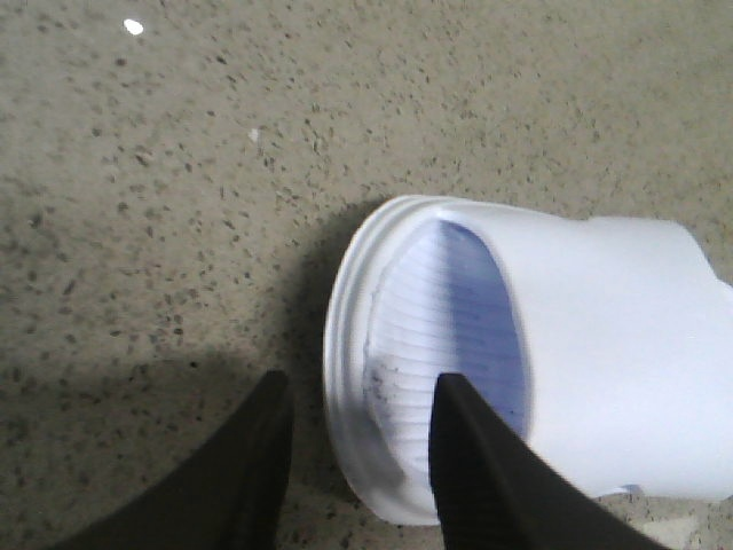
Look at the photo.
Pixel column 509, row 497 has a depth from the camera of 8 cm.
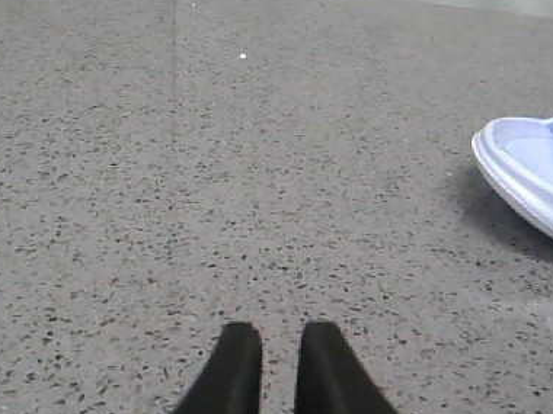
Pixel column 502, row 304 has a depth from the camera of 25 cm.
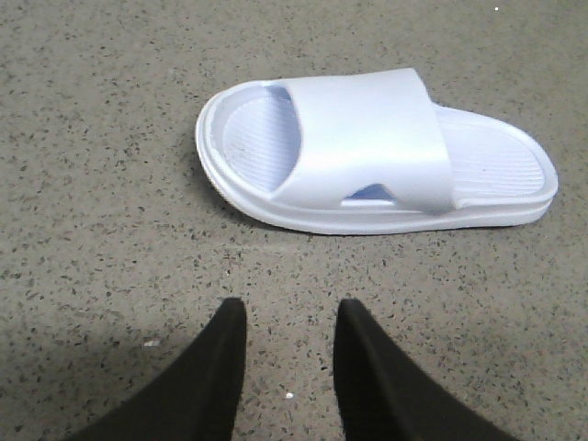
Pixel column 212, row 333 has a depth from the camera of 9 cm.
